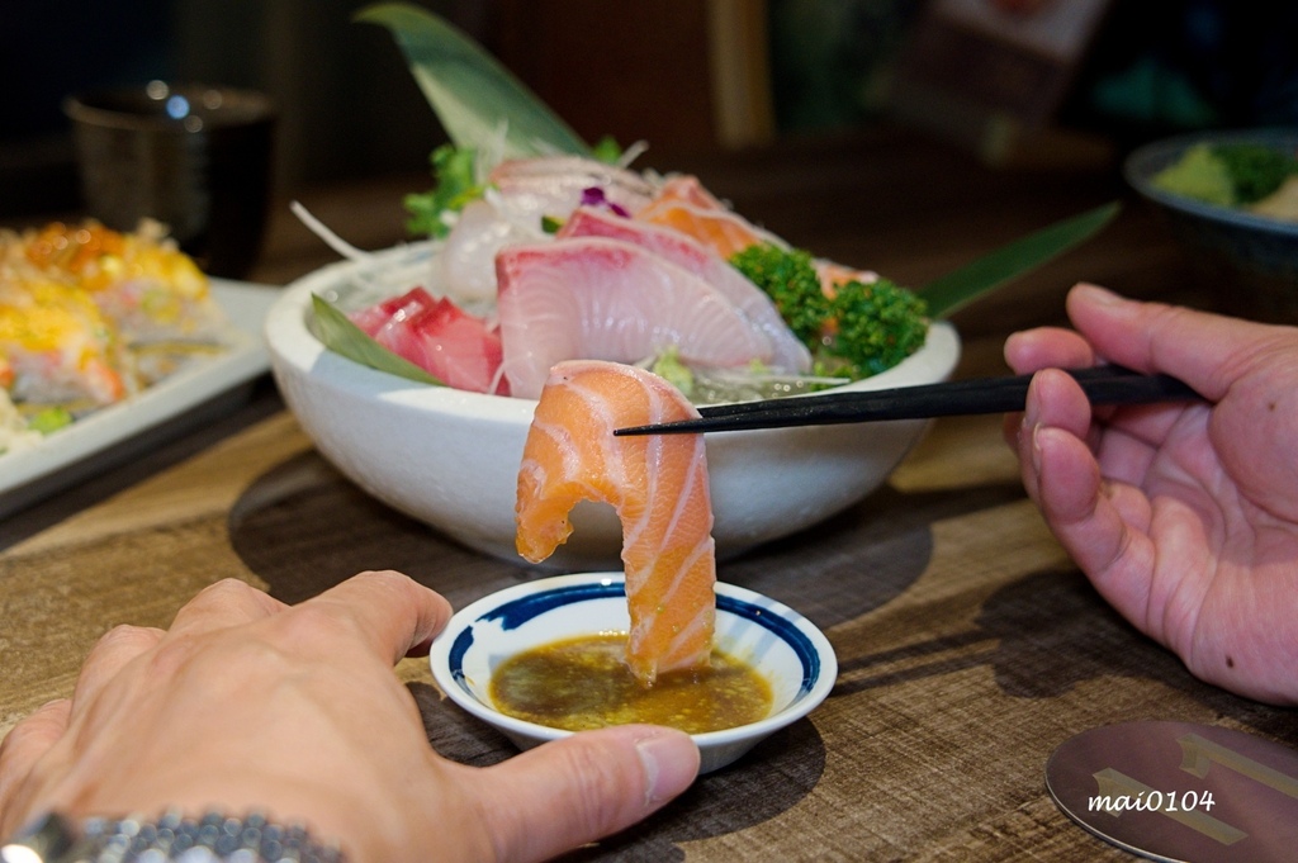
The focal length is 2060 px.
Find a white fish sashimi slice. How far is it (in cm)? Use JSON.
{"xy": [610, 311], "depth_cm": 55.8}
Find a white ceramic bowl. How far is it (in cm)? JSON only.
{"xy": [489, 439], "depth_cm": 51.5}
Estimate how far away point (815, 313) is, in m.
0.574
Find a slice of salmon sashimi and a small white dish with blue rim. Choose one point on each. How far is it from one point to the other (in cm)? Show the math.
Slice of salmon sashimi: pixel (636, 497), depth ≈ 47.3 cm
Small white dish with blue rim: pixel (605, 611), depth ≈ 50.8 cm
Difference in the image plane ≈ 3.0 cm
Depth difference = 50.8 - 47.3 = 3.5 cm
Total distance = √(difference in the image plane² + depth difference²) = √(3.0² + 3.5²) = 4.6 cm
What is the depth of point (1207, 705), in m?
0.507
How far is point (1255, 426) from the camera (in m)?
0.529
